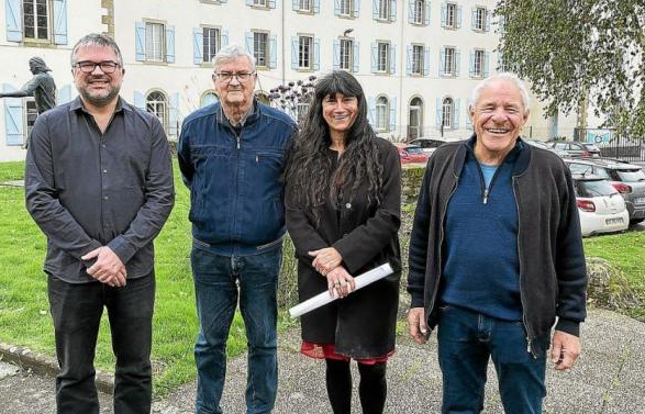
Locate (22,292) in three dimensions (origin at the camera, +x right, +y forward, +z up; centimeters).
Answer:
(-291, 644, -83)

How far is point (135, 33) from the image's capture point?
93.1 feet

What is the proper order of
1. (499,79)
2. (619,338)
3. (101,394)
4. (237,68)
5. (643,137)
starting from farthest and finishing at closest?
(643,137)
(619,338)
(101,394)
(237,68)
(499,79)

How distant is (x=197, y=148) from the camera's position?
3524mm

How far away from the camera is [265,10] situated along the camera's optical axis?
32.5 meters

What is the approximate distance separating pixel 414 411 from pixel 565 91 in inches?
381

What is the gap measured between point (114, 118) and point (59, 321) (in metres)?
1.03

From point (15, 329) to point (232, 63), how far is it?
3302 millimetres

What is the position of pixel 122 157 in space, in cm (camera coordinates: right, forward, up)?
(-96, 322, 24)

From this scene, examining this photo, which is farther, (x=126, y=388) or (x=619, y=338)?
(x=619, y=338)

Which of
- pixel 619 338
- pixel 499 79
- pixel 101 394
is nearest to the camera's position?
pixel 499 79

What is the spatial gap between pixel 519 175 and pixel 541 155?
14 cm

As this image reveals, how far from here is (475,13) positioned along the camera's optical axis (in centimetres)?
4128

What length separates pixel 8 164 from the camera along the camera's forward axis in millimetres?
17091

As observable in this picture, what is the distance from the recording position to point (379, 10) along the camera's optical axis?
37.1 meters

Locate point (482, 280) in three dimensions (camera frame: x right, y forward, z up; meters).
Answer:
(0.67, 2.84, -0.31)

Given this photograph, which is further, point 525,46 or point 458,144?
point 525,46

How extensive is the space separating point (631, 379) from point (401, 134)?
112ft

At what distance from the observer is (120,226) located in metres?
3.23

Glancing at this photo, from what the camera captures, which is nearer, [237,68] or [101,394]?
[237,68]

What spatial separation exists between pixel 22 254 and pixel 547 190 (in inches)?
278

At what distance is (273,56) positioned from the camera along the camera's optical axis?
108 ft

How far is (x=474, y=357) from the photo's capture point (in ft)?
9.76
